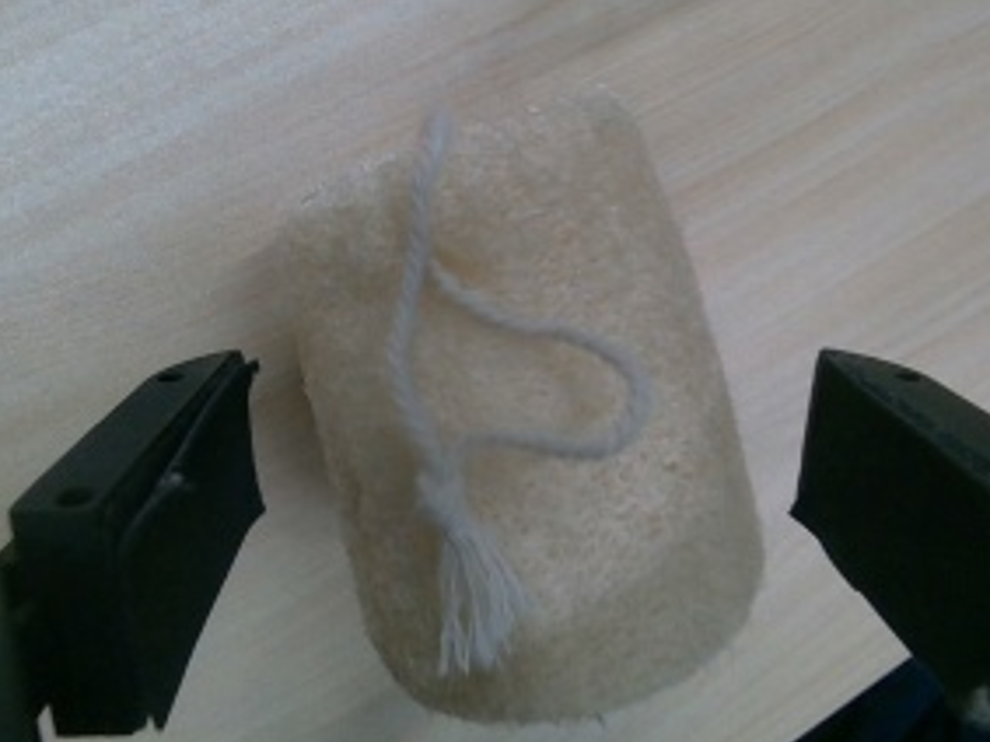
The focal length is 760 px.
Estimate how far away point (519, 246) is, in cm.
9.3
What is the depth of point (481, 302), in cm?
9.2
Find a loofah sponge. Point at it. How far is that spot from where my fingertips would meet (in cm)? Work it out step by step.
Where the fingertips would meet: pixel (519, 397), depth ≈ 11.4 cm
Loofah sponge: pixel (519, 390), depth ≈ 9.3 cm
Forward = object depth − fingertip depth = 9.3 − 11.4 = -2.1 cm
Right of the fingertips ≈ -0.2 cm
Down from the fingertips ≈ -0.2 cm
Total distance = √(forward² + right² + down²) = √((-2.1)² + (-0.2)² + (-0.2)²) = 2.1 cm
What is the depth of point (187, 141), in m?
0.13
